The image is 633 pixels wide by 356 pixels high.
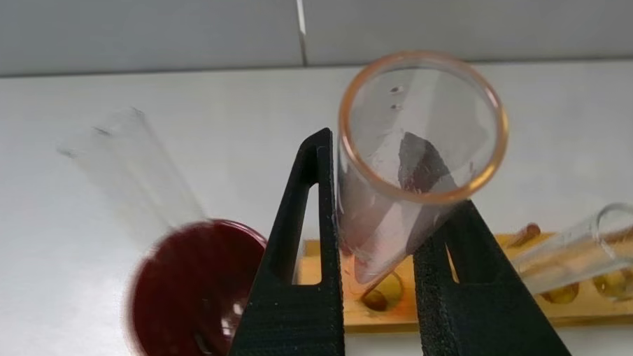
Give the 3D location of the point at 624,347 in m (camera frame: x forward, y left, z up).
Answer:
(0.286, -0.199, -0.110)

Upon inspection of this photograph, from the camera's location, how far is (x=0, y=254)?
341 millimetres

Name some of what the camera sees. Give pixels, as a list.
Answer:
- clear rod [130, 167]
- tube [410, 185]

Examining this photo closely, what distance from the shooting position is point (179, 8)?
326mm

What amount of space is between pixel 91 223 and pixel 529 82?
36.6 centimetres

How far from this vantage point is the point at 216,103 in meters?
0.381

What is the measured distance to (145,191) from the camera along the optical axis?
1.160ft

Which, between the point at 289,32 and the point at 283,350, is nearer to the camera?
the point at 283,350

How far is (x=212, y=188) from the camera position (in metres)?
0.350

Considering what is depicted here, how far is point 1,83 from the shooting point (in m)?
0.406

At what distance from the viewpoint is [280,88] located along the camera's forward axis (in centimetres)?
38.2

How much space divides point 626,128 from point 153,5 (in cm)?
37.4

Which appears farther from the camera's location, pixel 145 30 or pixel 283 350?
pixel 145 30

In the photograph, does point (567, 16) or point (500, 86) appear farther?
point (500, 86)

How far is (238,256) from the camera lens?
0.261m

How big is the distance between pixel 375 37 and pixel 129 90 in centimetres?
21.6

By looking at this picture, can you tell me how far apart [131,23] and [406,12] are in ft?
0.678

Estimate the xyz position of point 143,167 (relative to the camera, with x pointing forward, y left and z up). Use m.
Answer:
(0.361, 0.137, 0.009)
